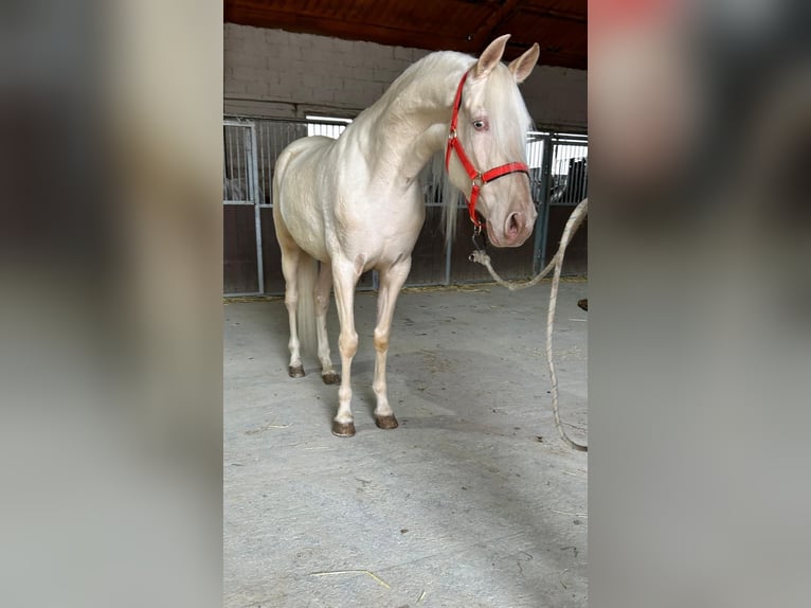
Estimate the distance from the camera to the white horse at [388, 200]. I need it in m. Number only.
=> 3.13
